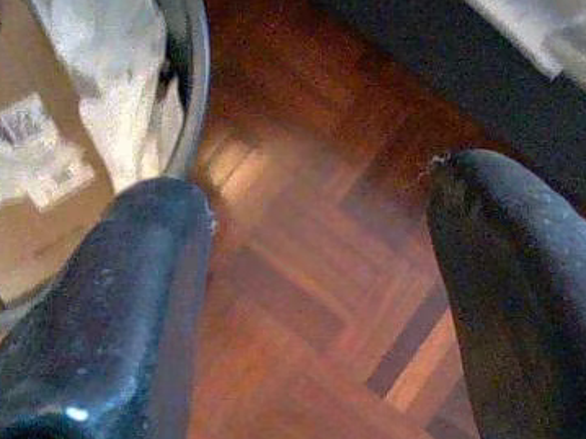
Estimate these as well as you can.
Q1. Assess if pixel (359, 361) is at a larger distance from the camera than pixel (178, 253).
A1. yes

Q2. Distance from camera to pixel (75, 95): does it exceed 10 inches?
A2. yes

Q3. depth of pixel (281, 309)
Roughly is fine. Write numbers in words.
A3. twenty-five inches

Q4. Depth reading at pixel (177, 33)? Roughly is fine. Write numbers in words.
A4. fifteen inches

Q5. What distance separates pixel (390, 332) from the camera? Roughly is fine. Write numbers in words.
A5. twenty-five inches

Q6. How far does pixel (281, 309) sit from pixel (177, 33)? Roughly is fine. Write numbers in words.
A6. thirteen inches

Q7. what depth is pixel (403, 403) at
Roughly is fine. Write numbers in words.
A7. twenty-five inches

